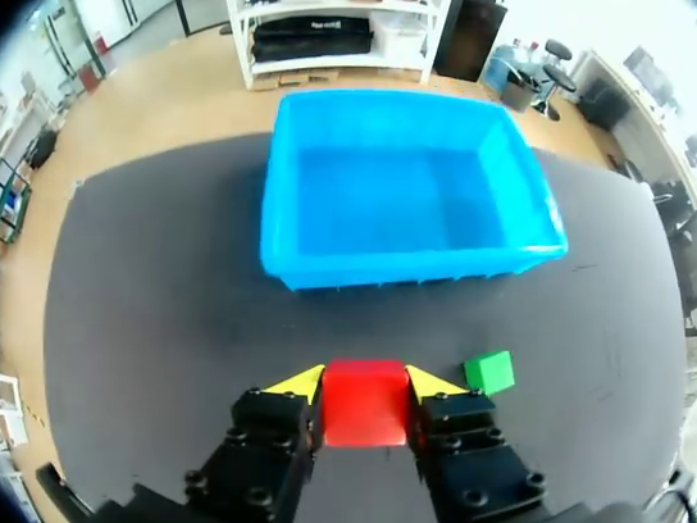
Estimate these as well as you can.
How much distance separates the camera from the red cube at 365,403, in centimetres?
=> Maybe 9.3 centimetres.
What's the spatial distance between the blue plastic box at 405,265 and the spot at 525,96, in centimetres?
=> They're about 194.8 centimetres apart.
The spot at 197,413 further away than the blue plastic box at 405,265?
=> yes
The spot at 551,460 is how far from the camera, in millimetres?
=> The spot at 551,460 sits about 161 millimetres away.
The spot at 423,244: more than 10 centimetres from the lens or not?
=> yes
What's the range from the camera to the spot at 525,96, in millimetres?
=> 1267 millimetres or so.
